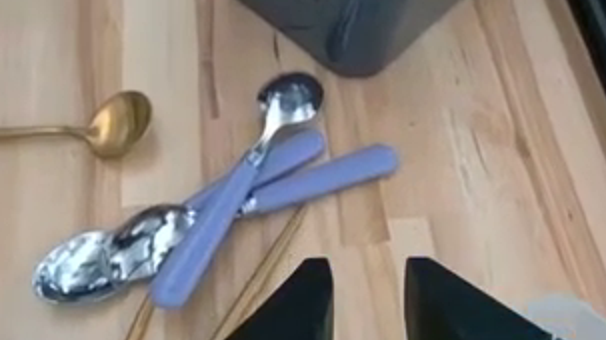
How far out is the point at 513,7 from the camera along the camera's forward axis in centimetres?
43.1

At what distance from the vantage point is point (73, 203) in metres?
0.338

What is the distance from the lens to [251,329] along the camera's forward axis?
0.254ft

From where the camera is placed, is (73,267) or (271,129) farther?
(271,129)

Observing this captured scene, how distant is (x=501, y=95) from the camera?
39.5 centimetres

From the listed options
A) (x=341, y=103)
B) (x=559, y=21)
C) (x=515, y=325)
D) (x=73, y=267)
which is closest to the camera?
(x=515, y=325)

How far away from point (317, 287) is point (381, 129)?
0.291 meters

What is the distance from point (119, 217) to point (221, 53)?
0.390 feet

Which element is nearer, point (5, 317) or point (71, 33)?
point (5, 317)

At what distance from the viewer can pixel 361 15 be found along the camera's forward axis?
33.9 cm

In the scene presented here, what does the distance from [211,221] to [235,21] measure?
146 mm

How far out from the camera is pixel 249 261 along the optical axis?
331 mm

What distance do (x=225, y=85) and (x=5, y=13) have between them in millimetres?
141

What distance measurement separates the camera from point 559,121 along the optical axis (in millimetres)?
390

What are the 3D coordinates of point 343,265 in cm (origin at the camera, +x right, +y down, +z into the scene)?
(2.1, 4.9, 33.5)

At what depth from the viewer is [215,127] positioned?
367 millimetres

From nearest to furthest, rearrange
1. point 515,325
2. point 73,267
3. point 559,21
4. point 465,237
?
point 515,325, point 73,267, point 465,237, point 559,21

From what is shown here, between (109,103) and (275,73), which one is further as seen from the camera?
(275,73)

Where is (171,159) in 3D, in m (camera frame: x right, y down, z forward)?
(-0.072, -0.006, 0.356)

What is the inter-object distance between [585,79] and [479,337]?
0.374 meters

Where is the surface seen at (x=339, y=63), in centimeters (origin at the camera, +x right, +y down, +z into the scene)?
(2.1, -6.3, 38.2)

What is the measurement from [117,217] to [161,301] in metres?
0.064

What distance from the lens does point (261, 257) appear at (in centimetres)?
33.3
